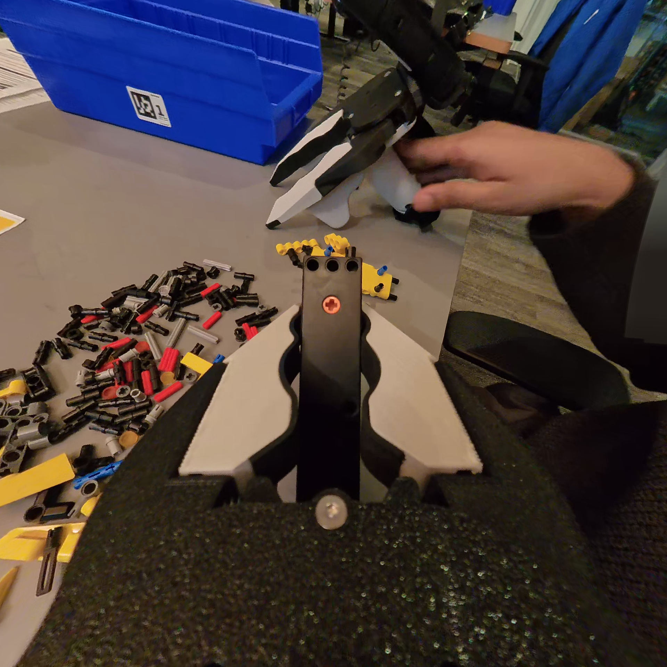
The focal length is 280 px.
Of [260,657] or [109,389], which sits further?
[109,389]

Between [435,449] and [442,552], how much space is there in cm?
2.3

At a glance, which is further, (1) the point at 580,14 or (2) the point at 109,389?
(1) the point at 580,14

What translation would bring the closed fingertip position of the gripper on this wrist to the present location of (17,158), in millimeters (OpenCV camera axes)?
(-312, -158, 124)

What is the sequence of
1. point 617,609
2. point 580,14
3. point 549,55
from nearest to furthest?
1. point 617,609
2. point 580,14
3. point 549,55

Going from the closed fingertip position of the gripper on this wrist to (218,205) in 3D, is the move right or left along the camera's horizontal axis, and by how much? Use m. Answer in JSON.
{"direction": "left", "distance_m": 0.117}

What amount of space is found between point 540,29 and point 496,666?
6880 mm

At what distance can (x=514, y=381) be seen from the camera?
1.095ft

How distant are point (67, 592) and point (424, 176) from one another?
0.32 meters

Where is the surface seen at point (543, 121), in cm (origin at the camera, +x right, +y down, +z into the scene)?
(114.9, -116.2, 153.3)

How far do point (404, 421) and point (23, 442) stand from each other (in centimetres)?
19.0

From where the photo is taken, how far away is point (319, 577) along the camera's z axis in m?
0.04

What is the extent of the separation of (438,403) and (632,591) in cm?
16.1

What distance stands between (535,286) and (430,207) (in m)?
1.60

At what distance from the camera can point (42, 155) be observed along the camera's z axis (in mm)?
286

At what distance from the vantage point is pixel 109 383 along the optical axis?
0.17 metres

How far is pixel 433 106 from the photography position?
0.739ft

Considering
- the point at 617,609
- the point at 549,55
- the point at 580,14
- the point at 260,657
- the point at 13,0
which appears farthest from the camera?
the point at 549,55

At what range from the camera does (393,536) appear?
4.9cm

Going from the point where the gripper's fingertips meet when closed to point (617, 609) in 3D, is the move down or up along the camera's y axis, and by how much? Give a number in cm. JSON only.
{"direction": "down", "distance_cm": 14.6}

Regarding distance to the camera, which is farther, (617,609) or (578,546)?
(617,609)

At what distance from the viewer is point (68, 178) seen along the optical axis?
0.892ft

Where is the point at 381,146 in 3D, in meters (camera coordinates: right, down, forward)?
(0.037, -0.146, 0.218)

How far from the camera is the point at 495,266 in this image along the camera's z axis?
61.00 inches

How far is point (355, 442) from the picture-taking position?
105mm

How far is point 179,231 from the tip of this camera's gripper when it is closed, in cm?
18.9

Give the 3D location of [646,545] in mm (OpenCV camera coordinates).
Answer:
(156, 106, 139)
